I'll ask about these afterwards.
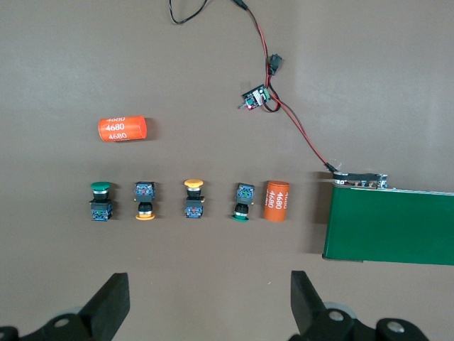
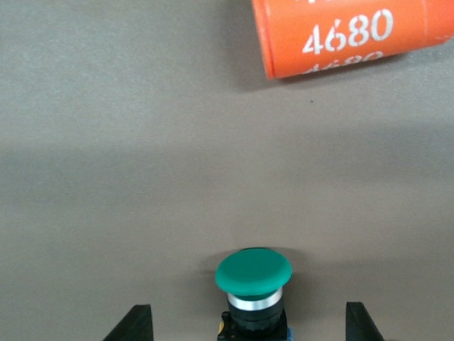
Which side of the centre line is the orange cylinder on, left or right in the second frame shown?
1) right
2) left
1)
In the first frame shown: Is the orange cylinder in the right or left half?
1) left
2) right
1)
